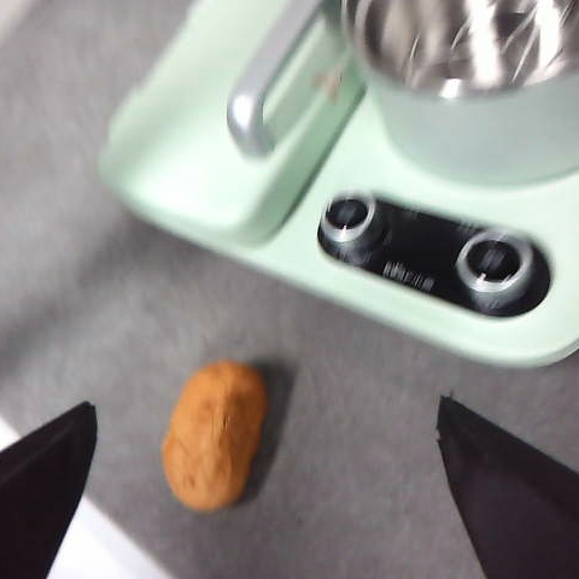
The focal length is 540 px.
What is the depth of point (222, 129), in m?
0.369
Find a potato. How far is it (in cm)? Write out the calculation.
Pixel: (215, 428)
Edge pixels: (190, 507), (237, 364)
Size in the image = √((237 - 190)² + (507 - 364)²) = 151 px
Actual size ≈ 9.0 cm
Depth = focal length · actual size / size in the image = 540 · 9.0 / 151 = 32.2 cm
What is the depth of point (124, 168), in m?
0.398
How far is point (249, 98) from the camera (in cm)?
32.1
